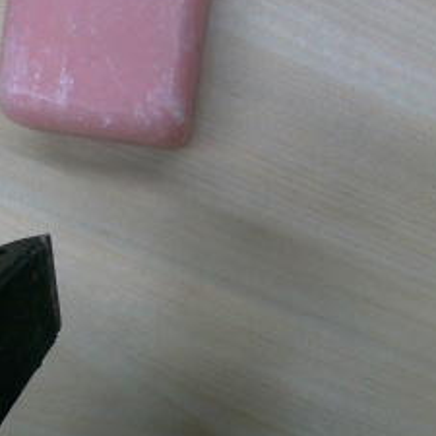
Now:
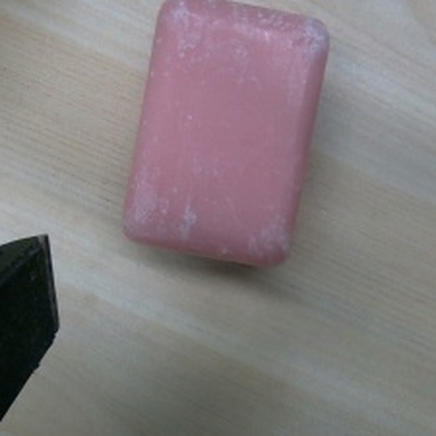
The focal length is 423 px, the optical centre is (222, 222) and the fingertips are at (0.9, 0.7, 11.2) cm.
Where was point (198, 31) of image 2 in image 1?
out of view
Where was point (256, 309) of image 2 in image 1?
[168, 208]
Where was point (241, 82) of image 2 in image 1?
out of view
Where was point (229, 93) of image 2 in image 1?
out of view
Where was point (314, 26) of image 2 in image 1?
out of view
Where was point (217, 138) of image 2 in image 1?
out of view
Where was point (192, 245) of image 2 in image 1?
[72, 115]
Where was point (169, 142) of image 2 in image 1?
out of view
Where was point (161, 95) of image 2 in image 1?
out of view
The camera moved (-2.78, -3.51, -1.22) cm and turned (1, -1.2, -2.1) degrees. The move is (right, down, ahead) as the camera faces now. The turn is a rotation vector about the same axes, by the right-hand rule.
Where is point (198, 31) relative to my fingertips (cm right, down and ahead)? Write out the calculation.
Match in image 1: out of view, so can't triangulate
Depth: about 12.2 cm
Right of the camera = (x - centre x) * depth / focal length = (198 - 222) * 12.2 / 423 = -0.7 cm
Down from the camera = (y - centre y) * depth / focal length = (31 - 222) * 12.2 / 423 = -5.5 cm
From the fingertips = (right, down, depth) - fingertips = (-0.7, -5.5, 12.2) - (0.9, 0.7, 11.2) = (-1.6, -6.2, 1.0) cm
Between the fingers? no
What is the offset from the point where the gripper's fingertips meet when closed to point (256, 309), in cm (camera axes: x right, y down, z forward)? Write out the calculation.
Match in image 1: (168, 208)
Lens distortion: small
Without the rotation = (168, 208) rotated by (-1, 1.2, 2.1) degrees = (177, 214)
Disparity in y = 214 - 309 = -95 px
Pixels from centre = 214 - 222 = -8 px
Depth = (focal length * move down - pixels from centre * move ahead) / disparity = (423 * (-3.51) - (-8) * (-1.22)) / (-95) = (-1484.73 - 9.76) / (-95) = -1494.49 / (-95) = 15.7 cm
Right of the camera = (x - centre x) * depth / focal length = (256 - 222) * 15.7 / 423 = 1.3 cm
Down from the camera = (y - centre y) * depth / focal length = (309 - 222) * 15.7 / 423 = 3.2 cm
From the fingertips = (right, down, depth) - fingertips = (1.3, 3.2, 15.7) - (0.9, 0.7, 11.2) = (0.4, 2.5, 4.5) cm
Between the fingers? no
